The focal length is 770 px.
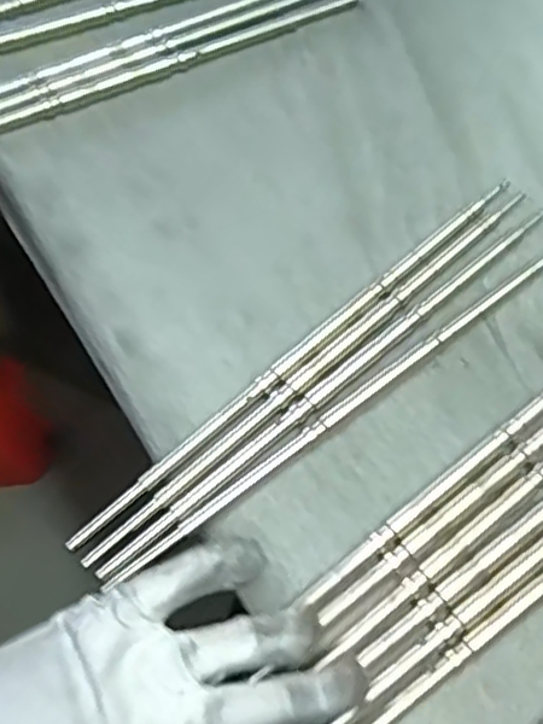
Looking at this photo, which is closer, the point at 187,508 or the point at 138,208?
the point at 187,508

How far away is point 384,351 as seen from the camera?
0.343 m

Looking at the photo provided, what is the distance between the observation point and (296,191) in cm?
38.1

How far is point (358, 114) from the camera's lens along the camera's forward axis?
40.3 centimetres

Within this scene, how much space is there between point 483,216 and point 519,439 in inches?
4.48

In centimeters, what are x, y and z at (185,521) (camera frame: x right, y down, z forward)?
(-3.5, 6.5, 31.4)

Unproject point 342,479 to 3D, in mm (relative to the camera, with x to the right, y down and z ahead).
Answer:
(30, 50, 325)

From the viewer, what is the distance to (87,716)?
0.261m

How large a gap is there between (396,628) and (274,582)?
2.00 inches

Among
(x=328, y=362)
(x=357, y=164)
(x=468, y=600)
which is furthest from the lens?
(x=357, y=164)

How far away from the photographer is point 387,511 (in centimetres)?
31.6

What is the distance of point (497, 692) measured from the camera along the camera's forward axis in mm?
297

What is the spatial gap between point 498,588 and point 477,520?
27 millimetres

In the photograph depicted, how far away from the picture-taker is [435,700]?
29.7 centimetres

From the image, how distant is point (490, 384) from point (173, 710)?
186 mm

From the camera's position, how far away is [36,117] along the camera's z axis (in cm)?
40.0

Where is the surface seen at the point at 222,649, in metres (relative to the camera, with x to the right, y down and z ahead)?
(-0.018, 0.105, 0.280)

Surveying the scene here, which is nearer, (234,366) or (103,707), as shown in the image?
(103,707)

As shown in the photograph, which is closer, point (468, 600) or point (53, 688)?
point (53, 688)

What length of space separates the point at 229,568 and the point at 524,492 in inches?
4.96

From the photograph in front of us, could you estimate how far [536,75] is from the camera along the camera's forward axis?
0.417 m

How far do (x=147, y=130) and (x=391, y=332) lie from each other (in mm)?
164

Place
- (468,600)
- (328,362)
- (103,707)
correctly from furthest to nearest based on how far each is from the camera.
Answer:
(328,362) → (468,600) → (103,707)
